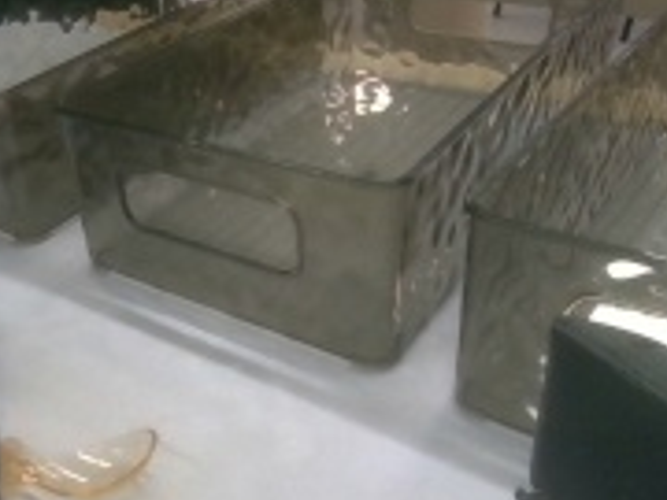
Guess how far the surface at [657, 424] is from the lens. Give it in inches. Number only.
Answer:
3.3
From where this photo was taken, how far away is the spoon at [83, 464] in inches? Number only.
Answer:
10.0
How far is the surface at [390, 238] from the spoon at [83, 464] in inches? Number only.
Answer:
4.9
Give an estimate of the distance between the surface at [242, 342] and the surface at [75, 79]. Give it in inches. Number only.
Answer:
5.9
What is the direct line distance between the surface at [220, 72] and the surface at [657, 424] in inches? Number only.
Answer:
14.3
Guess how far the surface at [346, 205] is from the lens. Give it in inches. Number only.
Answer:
10.4
